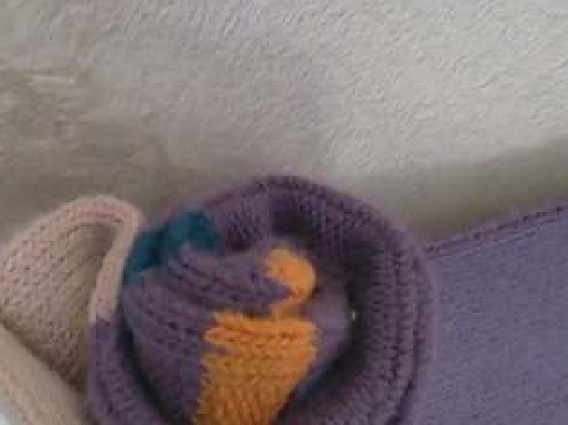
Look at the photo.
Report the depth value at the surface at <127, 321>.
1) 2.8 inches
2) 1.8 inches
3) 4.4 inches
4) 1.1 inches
1
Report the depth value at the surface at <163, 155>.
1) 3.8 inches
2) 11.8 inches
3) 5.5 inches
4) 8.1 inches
1
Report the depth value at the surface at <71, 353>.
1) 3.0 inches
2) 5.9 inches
1
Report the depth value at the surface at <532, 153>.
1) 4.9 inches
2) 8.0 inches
1
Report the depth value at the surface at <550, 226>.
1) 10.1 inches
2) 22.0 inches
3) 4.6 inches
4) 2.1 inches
3
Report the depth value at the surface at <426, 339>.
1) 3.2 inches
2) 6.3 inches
1
